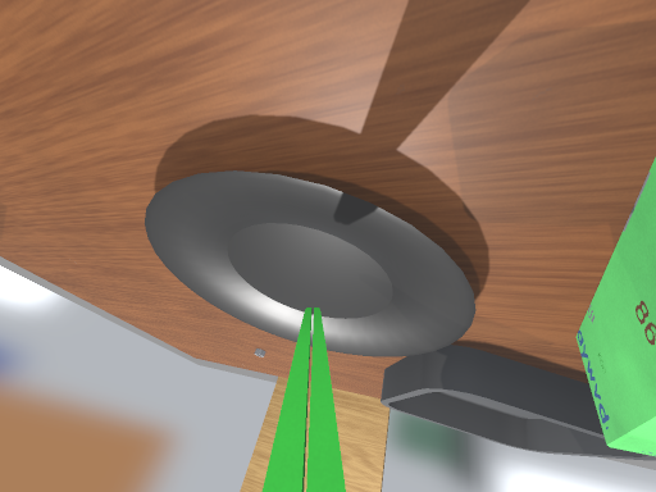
[request] Need the farther of the tray at 504,391 and the plate at 310,260 from the camera.
[reply] The tray.
[request] What is the distance between the tray at 504,391 and the plate at 310,260, measured point to point?
[reply] 15.8 cm.
[request] How do the spot at pixel 163,178 and the spot at pixel 542,103 compare, which is closer to the camera?
[reply] The spot at pixel 542,103.
[request] How far into the scene is the spot at pixel 156,0, counting from the camera?
[reply] 7.5 cm.
[request] Tell me the distance between the camera and the spot at pixel 210,87.
[reply] 9.1 cm.
[request] Give an estimate of the distance between the spot at pixel 564,222 and the spot at pixel 210,87.
[reply] 13.0 cm.
[request] Give me the range from the camera to the spot at pixel 342,27.
[reply] 6.9 cm.
[request] Depth of the spot at pixel 519,181 from the viewer?
[reply] 8.9 cm.
